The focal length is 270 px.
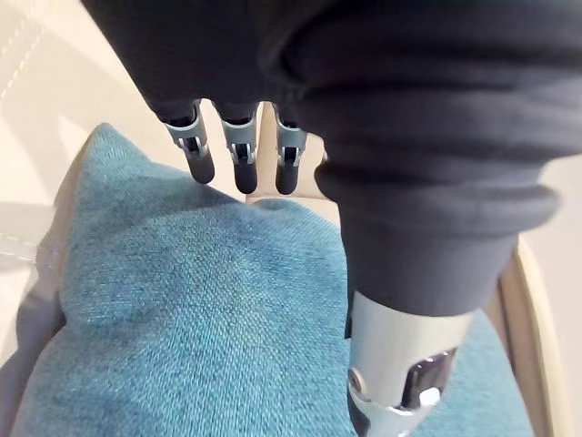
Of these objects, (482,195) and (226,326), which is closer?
(482,195)

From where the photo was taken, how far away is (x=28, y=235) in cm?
13.9

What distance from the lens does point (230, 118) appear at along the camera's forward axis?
0.131 meters

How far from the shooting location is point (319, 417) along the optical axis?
0.118 meters

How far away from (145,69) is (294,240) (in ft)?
0.364

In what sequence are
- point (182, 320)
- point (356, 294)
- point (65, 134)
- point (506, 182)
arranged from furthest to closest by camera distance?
point (65, 134), point (182, 320), point (356, 294), point (506, 182)

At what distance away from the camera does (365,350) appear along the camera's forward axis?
0.078m

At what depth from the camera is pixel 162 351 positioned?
0.117 meters

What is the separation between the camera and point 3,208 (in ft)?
0.429

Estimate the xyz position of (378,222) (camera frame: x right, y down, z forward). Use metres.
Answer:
(0.018, -0.001, 0.061)

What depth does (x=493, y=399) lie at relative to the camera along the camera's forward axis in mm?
168

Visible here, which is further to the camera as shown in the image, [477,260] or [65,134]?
[65,134]

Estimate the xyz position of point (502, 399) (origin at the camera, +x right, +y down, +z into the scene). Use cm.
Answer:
(12.6, 10.7, 17.1)

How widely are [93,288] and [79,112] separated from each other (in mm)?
111

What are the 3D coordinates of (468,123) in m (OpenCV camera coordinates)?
(0.029, -0.018, 0.047)

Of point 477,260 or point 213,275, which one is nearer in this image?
point 477,260

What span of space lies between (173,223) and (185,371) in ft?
0.249

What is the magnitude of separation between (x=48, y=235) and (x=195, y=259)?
3.25 inches

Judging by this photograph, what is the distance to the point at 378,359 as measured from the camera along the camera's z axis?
0.247ft

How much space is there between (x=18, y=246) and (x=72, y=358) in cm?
6.5

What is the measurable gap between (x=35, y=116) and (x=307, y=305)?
0.578 ft

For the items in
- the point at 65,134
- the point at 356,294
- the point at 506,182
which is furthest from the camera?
the point at 65,134

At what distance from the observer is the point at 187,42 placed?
66mm
